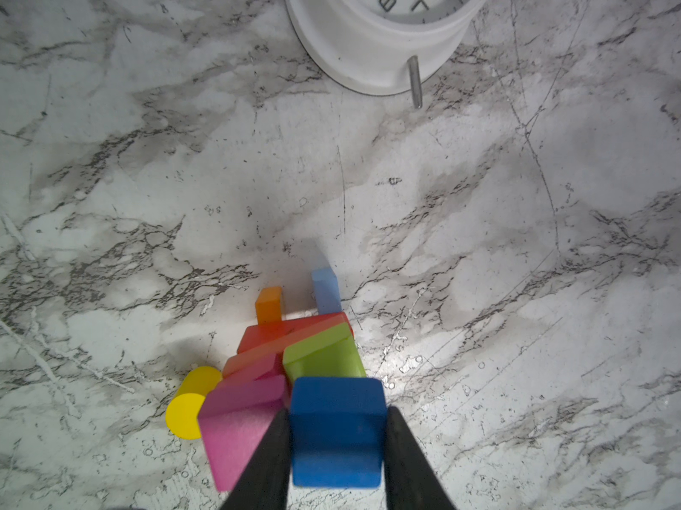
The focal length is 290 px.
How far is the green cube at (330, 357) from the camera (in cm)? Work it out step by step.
True span: about 3.0 cm
Opposite edges: (286, 373), (356, 349)
Span in the image = sqrt((356 - 286)^2 + (373 - 349)^2) = 74 px
Distance from the camera = focal length * true span / span in the image = 290 * 3.0 / 74 = 11.8 cm
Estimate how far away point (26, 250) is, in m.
0.176
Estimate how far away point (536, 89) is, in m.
0.197
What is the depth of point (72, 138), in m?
0.169
